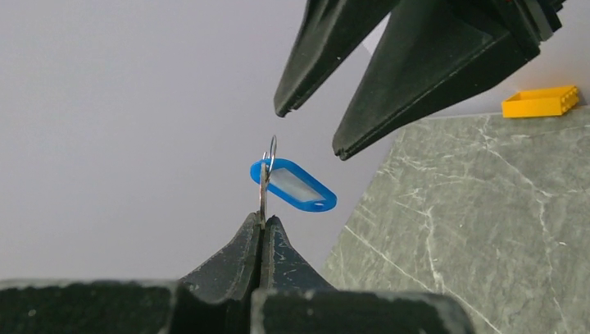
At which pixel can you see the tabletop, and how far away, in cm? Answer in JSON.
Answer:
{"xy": [508, 228], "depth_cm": 58.3}

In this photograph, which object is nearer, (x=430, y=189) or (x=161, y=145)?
(x=161, y=145)

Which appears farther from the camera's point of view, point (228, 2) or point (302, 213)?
point (302, 213)

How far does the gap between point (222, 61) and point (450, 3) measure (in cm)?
57.2

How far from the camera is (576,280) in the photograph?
0.478m

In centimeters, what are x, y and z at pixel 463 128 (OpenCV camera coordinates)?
(36.8, -8.4, 79.2)

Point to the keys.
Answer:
[263,194]

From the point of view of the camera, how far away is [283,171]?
14.3cm

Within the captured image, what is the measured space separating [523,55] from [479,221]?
55.6 centimetres

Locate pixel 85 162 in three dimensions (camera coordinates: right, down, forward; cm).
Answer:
(-34.2, -0.8, 56.2)

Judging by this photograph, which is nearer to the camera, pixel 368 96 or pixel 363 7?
pixel 363 7

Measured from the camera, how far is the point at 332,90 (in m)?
0.814

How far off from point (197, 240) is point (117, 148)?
0.222m

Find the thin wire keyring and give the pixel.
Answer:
(272, 148)

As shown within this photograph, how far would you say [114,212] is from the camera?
1.928 feet

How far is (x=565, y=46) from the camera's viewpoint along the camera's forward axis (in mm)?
608

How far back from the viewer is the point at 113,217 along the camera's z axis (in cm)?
58.8

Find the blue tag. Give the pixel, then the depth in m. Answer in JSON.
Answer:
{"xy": [293, 185], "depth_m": 0.149}

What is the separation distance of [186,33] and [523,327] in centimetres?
69.8

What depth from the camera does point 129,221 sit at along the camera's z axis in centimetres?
60.2

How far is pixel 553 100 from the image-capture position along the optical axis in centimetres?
63.9
